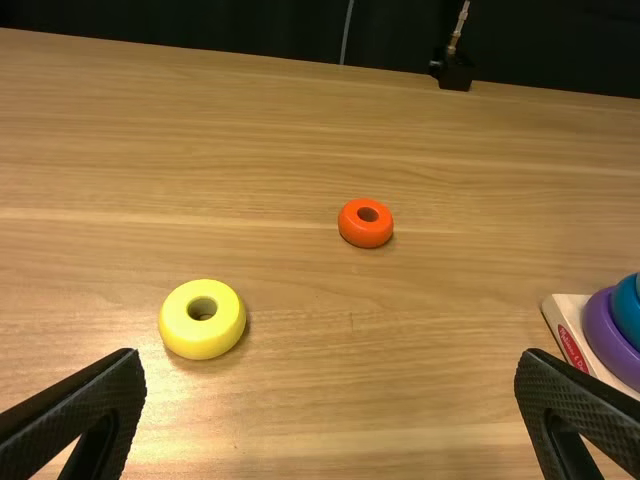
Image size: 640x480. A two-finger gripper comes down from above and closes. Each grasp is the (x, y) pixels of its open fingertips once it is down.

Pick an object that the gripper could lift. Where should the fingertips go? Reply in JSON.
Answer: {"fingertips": [[324, 218], [402, 240]]}

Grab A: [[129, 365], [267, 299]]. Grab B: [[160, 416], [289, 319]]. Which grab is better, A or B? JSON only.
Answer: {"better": "A", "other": "slips"}

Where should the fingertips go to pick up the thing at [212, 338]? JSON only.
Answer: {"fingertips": [[140, 339], [263, 315]]}

